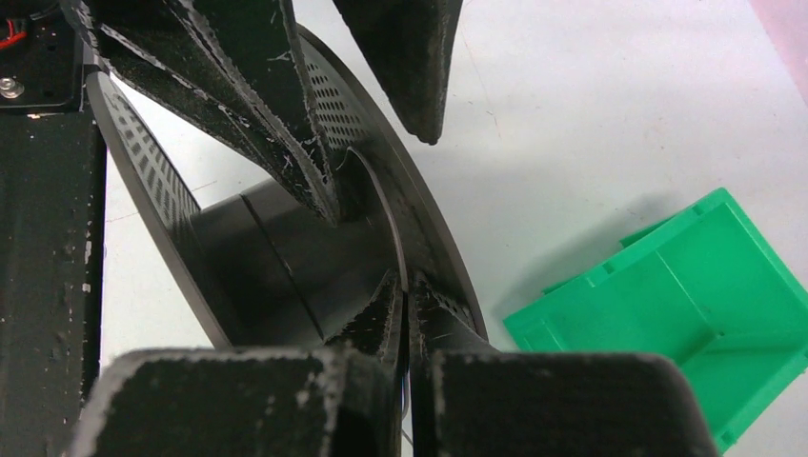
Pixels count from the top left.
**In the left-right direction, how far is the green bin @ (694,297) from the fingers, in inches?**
9.4 in right

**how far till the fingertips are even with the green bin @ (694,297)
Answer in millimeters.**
90 mm

